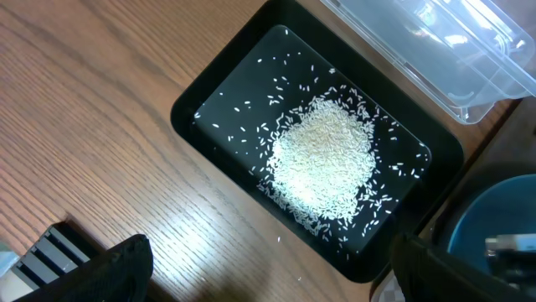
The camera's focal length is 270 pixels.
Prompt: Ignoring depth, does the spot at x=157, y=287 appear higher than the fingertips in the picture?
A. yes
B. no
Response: B. no

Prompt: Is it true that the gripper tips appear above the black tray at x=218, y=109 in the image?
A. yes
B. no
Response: B. no

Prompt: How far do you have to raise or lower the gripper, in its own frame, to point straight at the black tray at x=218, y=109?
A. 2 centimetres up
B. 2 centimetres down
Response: B. 2 centimetres down

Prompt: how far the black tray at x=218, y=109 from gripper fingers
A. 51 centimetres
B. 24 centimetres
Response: B. 24 centimetres

